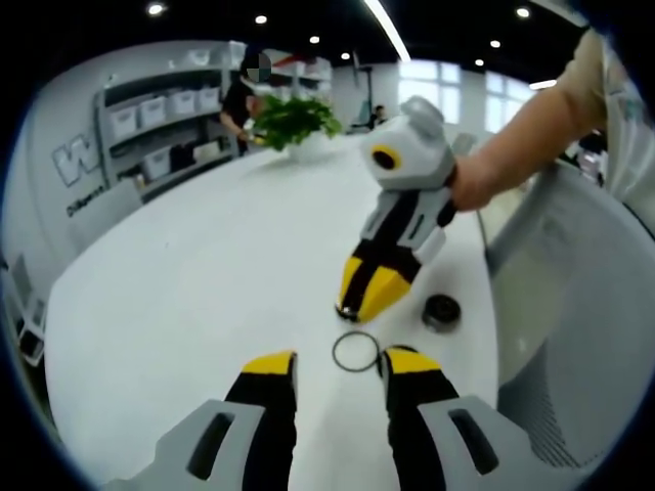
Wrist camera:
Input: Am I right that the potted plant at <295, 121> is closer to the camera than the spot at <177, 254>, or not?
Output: Nope.
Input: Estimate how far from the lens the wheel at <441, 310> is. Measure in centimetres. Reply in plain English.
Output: The depth of the wheel at <441, 310> is 19.7 centimetres.
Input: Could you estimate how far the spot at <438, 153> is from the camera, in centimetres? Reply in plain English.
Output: The spot at <438, 153> sits 15.5 centimetres from the camera.
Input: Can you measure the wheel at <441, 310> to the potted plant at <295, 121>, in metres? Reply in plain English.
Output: The segment joining the wheel at <441, 310> and the potted plant at <295, 121> has a length of 0.774 metres.
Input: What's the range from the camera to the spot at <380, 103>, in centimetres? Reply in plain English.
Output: In this image, the depth of the spot at <380, 103> is roughly 373.9 centimetres.
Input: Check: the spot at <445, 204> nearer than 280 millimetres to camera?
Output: Yep.
